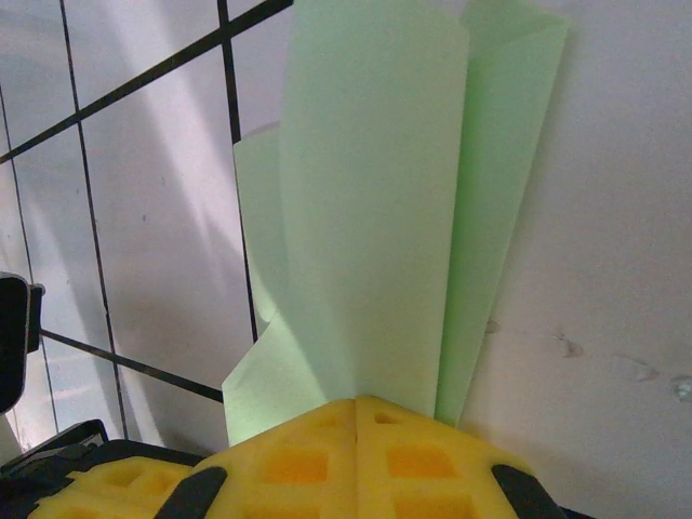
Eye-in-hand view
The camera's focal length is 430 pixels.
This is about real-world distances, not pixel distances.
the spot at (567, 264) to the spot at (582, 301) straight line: 0.006 meters
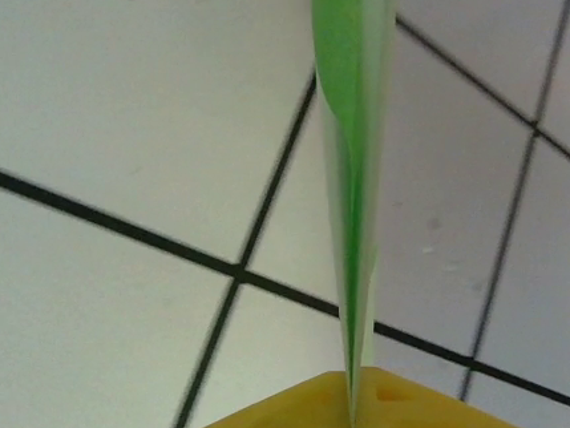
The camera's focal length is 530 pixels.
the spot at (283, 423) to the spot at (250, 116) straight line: 0.099 meters
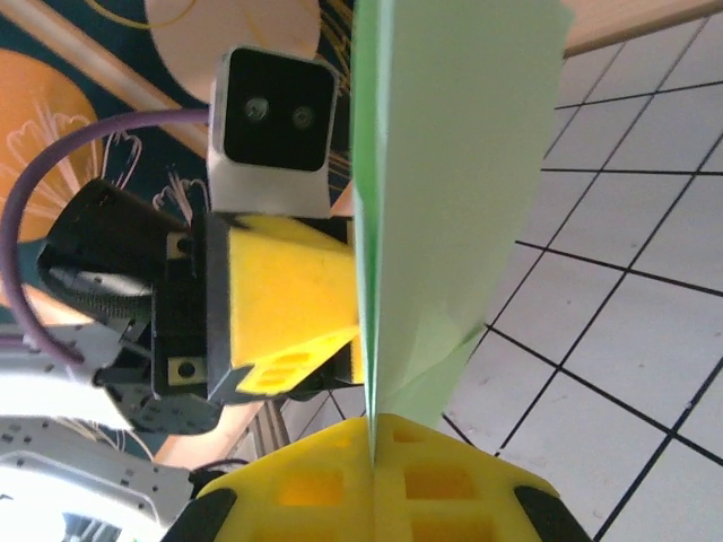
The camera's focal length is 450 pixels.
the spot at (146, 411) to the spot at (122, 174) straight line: 0.504 meters
